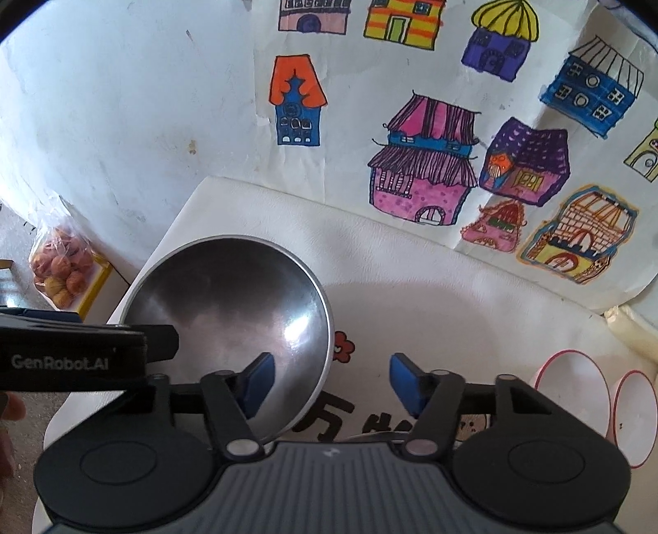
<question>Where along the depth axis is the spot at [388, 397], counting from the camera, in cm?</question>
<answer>approx. 18.4 centimetres</answer>
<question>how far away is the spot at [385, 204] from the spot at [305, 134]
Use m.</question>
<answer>approx. 0.085 metres</answer>
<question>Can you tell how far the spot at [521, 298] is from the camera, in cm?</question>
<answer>approx. 22.4 centimetres</answer>
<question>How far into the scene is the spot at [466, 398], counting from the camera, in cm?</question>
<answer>approx. 8.0 centimetres</answer>
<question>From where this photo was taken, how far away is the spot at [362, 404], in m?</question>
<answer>approx. 0.181 metres</answer>
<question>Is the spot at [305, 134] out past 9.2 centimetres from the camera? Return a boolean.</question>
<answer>true</answer>
